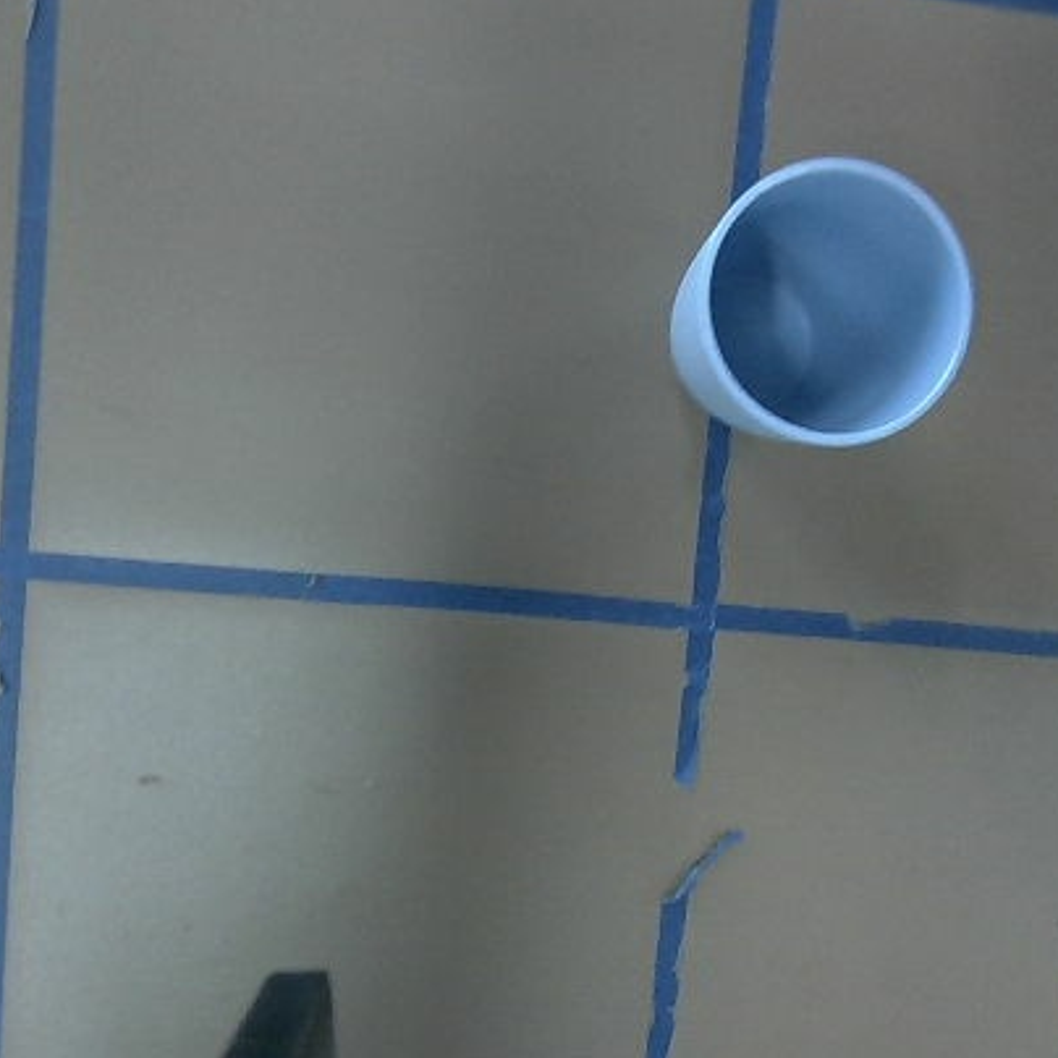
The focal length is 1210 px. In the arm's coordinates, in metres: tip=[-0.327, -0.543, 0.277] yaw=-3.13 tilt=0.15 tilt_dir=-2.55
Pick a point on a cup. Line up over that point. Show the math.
Cup: pixel (820, 307)
Where the gripper would land: (544, 700)
Error right in the picture ≈ 0.099 m
Error up in the picture ≈ 0.140 m
Picture right, in the arm's axes = (cos(yaw), sin(yaw)) = (cos(-3.13), sin(-3.13)) = (-1.000, -0.012)
Picture up, in the arm's axes = (-sin(yaw), cos(yaw)) = (0.012, -1.000)
Move = error right × picture right + error up × picture up = 0.099 × (-1.000, -0.012) + 0.140 × (0.012, -1.000) = (-0.097, -0.141) m
New position = tip + move = (-0.327, -0.543) + (-0.097, -0.141) = (-0.424, -0.684) m
Distance to move = √((-0.097)² + (-0.141)²) = 0.171 m
Already lined up (within 0.02 m)? 0.171 ≥ 0.02, so no
